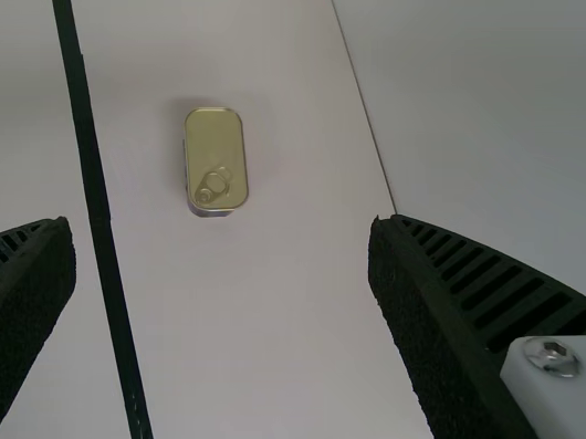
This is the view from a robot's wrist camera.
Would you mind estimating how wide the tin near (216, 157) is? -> 5.7 centimeters
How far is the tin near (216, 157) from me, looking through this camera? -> 40.7 centimeters
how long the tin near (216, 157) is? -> 10.4 centimeters
